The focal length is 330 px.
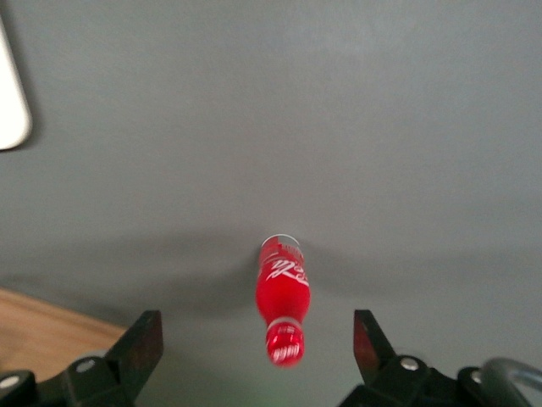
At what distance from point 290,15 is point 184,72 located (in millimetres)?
132

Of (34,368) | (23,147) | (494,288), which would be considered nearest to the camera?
(34,368)

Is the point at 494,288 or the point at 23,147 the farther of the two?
the point at 494,288

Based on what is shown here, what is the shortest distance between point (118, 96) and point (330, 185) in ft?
0.867

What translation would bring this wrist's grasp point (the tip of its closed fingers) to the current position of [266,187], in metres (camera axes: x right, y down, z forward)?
(-0.001, -0.073, 0.238)

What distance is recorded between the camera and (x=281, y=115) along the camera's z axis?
37.5 centimetres

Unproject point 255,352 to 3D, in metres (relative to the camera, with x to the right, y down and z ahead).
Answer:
(-0.027, 0.202, 0.442)

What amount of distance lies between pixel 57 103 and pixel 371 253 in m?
0.412

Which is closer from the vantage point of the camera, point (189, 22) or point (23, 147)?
point (189, 22)

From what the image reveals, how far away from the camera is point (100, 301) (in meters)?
0.420

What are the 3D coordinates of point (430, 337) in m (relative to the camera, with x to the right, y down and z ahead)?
(0.214, 0.183, 0.444)

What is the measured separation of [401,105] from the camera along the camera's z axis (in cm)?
37.7

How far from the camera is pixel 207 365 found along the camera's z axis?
17.51 inches

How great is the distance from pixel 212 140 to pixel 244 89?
0.068 meters

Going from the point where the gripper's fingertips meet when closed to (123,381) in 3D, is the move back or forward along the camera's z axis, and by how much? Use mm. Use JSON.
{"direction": "back", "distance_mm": 46}

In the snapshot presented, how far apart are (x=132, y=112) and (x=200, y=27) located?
4.74 inches

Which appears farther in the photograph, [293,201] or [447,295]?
[447,295]

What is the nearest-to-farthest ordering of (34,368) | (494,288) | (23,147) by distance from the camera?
(34,368) → (23,147) → (494,288)

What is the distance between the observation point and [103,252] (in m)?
0.405

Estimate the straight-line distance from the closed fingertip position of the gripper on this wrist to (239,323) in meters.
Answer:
0.299

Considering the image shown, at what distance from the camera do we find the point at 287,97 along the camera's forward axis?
37.1cm

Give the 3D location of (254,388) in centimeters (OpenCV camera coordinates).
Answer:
(-2.9, 26.0, 45.5)

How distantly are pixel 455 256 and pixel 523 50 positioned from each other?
25.2cm

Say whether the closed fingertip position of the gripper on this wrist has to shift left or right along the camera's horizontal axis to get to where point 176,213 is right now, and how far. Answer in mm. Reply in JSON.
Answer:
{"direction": "left", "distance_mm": 110}

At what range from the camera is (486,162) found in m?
0.394

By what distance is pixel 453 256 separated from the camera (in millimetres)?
419

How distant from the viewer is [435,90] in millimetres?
374
